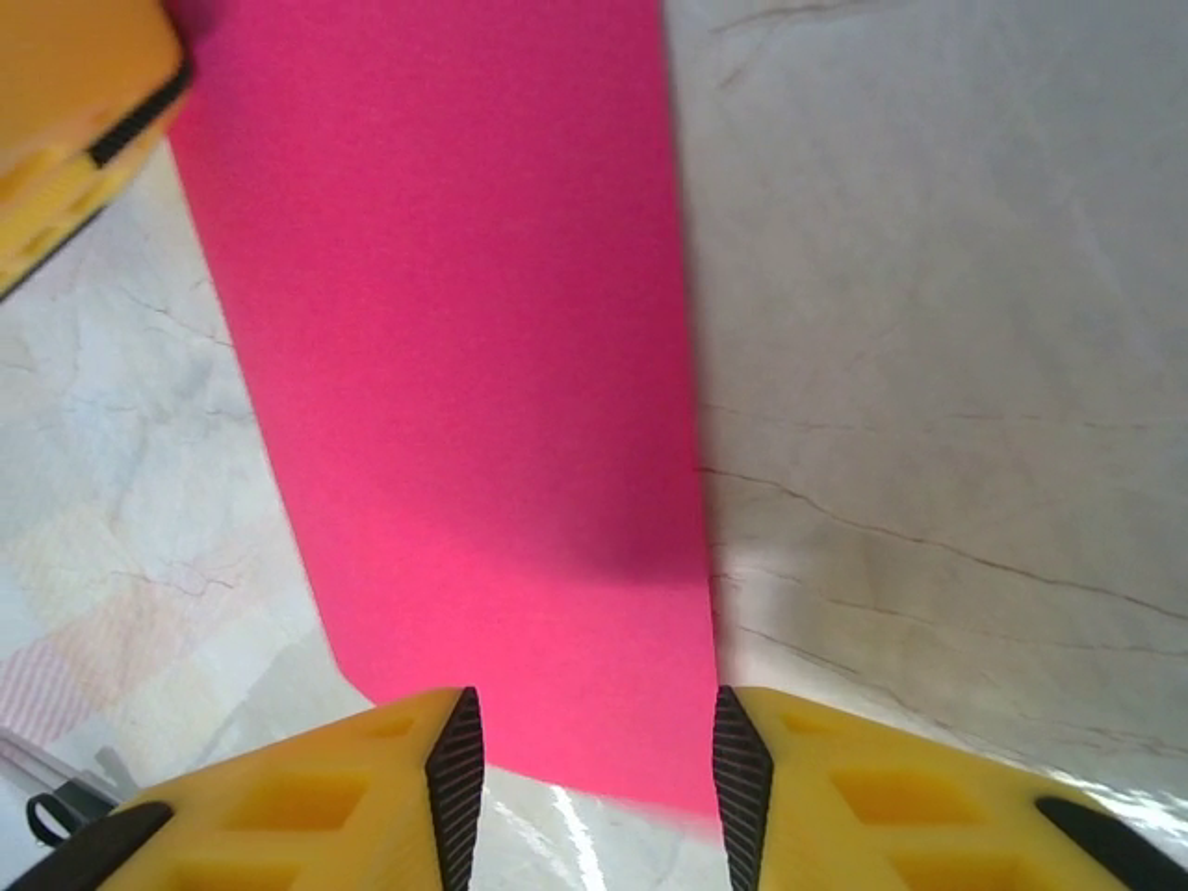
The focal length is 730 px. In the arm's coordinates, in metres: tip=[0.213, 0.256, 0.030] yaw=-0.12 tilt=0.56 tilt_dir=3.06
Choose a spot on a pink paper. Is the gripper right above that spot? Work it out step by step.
Pink paper: at (431, 186)
Where the gripper would land: (673, 625)
Gap right in the picture ≈ -0.038 m
Gap up in the picture ≈ 0.061 m
Picture right, in the arm's axes = (cos(yaw), sin(yaw)) = (cos(-0.12), sin(-0.12)) = (0.993, -0.120)
Picture up, in the arm's axes = (-sin(yaw), cos(yaw)) = (0.120, 0.993)
Move = gap right · picture right + gap up · picture up = -0.038 · (0.993, -0.120) + 0.061 · (0.120, 0.993) = (-0.030, 0.065) m
New position = tip + move = (0.213, 0.256) + (-0.030, 0.065) = (0.183, 0.321) m
Distance to move = √((-0.030)² + 0.065²) = 0.072 m
Lined up (within 0.02 m)? 0.072 ≥ 0.02, so no
